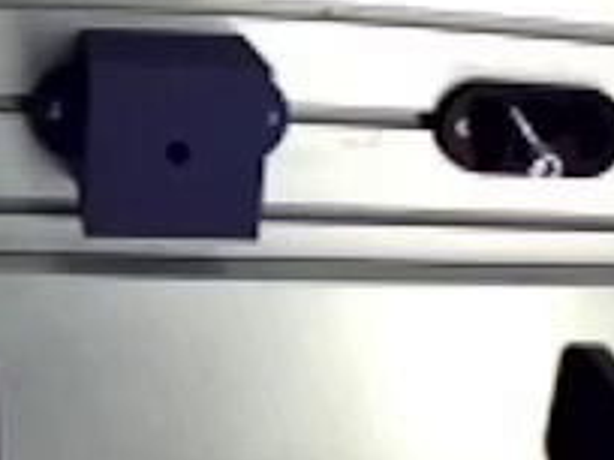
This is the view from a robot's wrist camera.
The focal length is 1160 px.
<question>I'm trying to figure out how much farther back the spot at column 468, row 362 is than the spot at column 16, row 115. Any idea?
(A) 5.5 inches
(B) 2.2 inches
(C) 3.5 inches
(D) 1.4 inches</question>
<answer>C</answer>
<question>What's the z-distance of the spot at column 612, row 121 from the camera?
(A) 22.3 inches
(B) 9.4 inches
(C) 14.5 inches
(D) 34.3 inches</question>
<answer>A</answer>
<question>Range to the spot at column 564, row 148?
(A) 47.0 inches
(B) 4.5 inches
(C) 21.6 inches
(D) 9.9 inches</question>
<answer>C</answer>
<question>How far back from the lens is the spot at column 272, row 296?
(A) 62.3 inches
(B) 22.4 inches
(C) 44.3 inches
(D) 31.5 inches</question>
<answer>B</answer>
